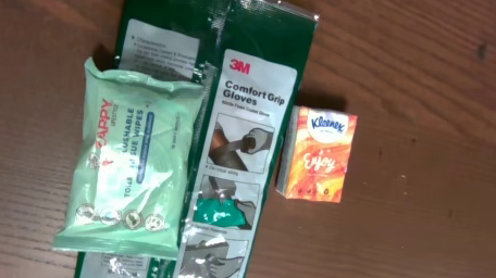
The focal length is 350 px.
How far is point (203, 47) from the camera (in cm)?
24.9
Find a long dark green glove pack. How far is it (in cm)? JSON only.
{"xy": [210, 35], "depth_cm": 24.9}
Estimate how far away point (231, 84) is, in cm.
25.8
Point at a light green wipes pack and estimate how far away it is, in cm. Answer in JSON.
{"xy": [140, 111], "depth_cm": 22.6}
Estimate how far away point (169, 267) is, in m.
0.28
